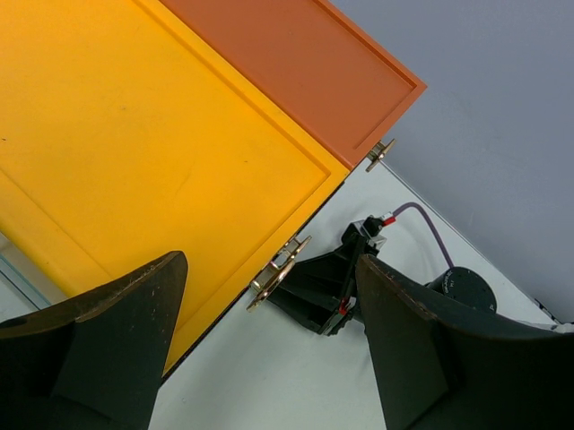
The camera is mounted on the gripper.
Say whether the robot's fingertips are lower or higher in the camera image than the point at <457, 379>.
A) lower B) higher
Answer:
B)
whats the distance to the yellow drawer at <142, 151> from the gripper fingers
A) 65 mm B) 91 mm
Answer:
B)
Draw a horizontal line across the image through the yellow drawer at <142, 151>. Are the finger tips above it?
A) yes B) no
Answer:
B)
